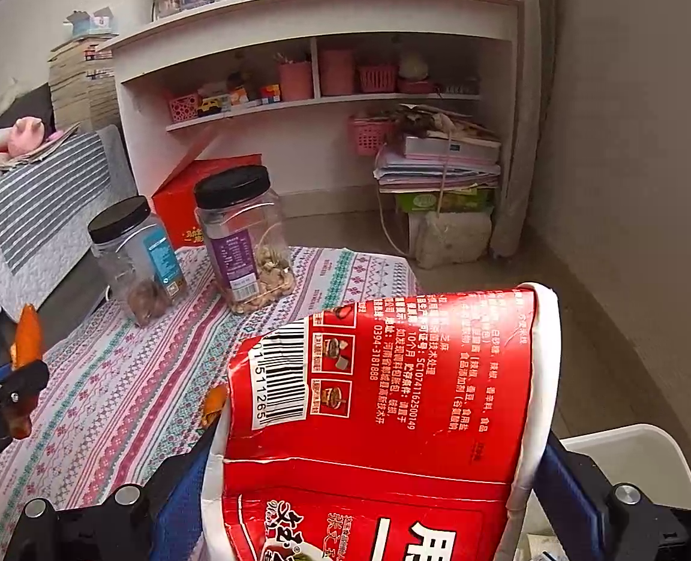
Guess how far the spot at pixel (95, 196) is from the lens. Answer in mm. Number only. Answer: 909
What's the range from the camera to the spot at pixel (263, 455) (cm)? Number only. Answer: 9.0
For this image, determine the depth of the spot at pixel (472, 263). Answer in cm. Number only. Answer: 98.5
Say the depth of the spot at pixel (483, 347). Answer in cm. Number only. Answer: 8.7
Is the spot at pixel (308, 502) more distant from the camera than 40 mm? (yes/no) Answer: Yes.
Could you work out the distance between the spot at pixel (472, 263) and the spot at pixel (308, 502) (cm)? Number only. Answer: 97.7
